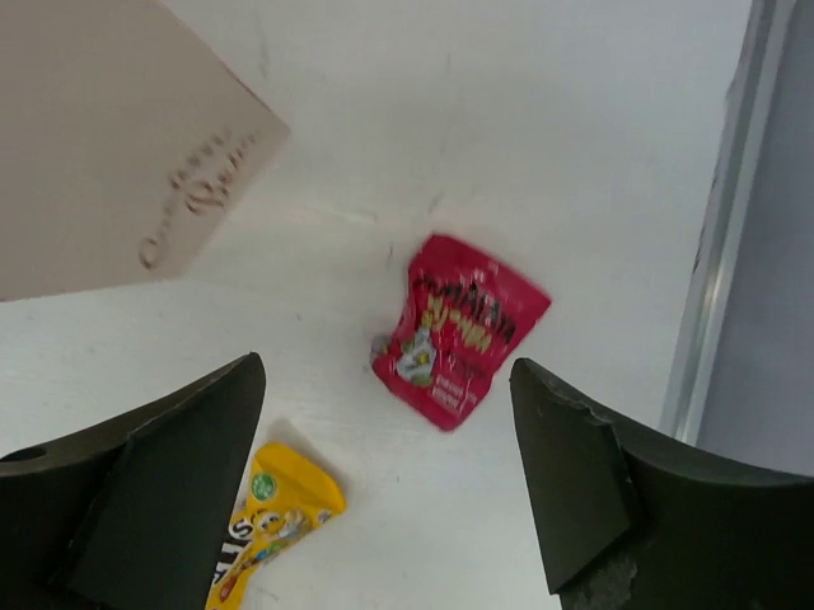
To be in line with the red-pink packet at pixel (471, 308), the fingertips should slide 4.3 cm to the right.
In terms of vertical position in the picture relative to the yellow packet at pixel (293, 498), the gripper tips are further up.
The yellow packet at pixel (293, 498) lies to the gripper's left.
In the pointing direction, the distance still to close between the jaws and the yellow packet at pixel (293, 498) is 1.6 cm.
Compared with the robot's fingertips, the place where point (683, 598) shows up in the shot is lower.
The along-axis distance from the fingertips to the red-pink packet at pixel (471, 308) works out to 10.5 cm.
